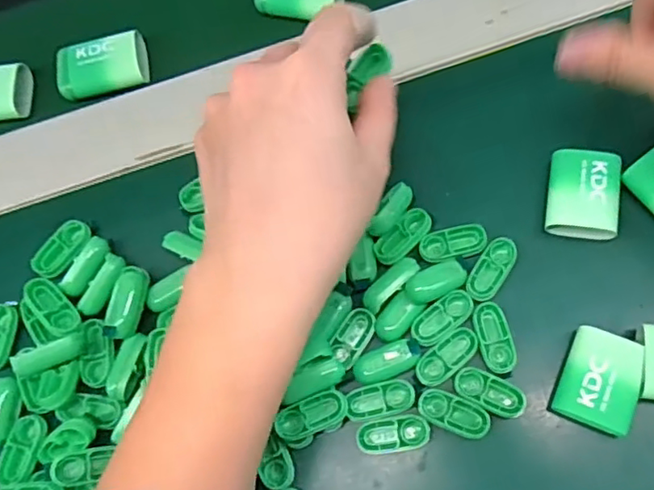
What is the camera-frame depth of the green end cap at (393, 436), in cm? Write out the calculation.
Edge pixels: (356, 440), (430, 428)
Real span parallel to the image plane ~ 3.5 cm
Span in pixels = sqrt((430 - 356)**2 + (440 - 428)**2) = 75 px
Focal length ~ 590 px
Depth = focal length * real span / span in pixels = 590 * 3.5 / 75 = 27.5 cm
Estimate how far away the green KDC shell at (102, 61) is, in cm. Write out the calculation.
Edge pixels: (56, 78), (148, 55)
Real span parallel to the image plane ~ 5.7 cm
Span in pixels = sqrt((148 - 56)**2 + (78 - 55)**2) = 95 px
Depth = focal length * real span / span in pixels = 590 * 5.7 / 95 = 35.4 cm
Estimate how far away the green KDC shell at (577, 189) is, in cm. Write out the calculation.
Edge pixels: (582, 149), (582, 239)
Real span parallel to the image plane ~ 4.5 cm
Span in pixels = 239 - 149 = 90 px
Depth = focal length * real span / span in pixels = 590 * 4.5 / 90 = 29.5 cm
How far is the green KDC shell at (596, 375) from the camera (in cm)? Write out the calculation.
Edge pixels: (619, 335), (586, 426)
Real span parallel to the image plane ~ 4.4 cm
Span in pixels = sqrt((619 - 586)**2 + (426 - 335)**2) = 97 px
Depth = focal length * real span / span in pixels = 590 * 4.4 / 97 = 26.8 cm
